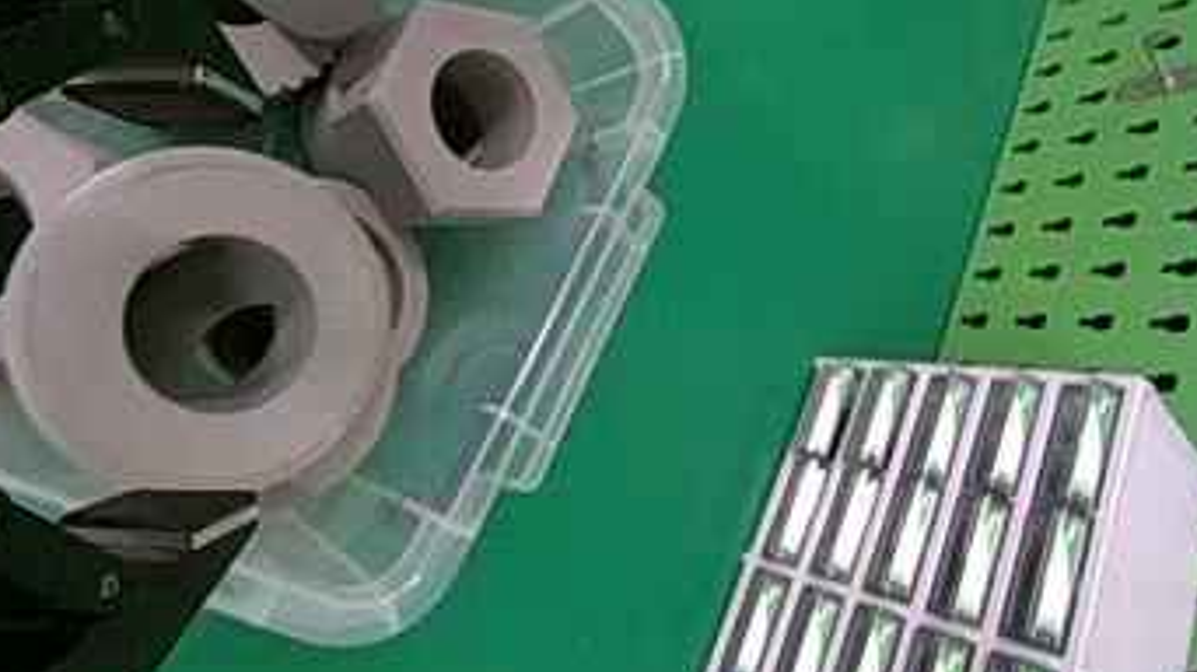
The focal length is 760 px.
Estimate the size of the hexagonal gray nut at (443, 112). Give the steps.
Actual span ≈ 12.3 cm
Edges: (306, 112), (575, 112)
Span in the image = 575 - 306 = 269 px
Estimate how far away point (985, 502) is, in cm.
44.0
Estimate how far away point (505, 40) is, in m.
0.321
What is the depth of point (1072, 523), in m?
0.400
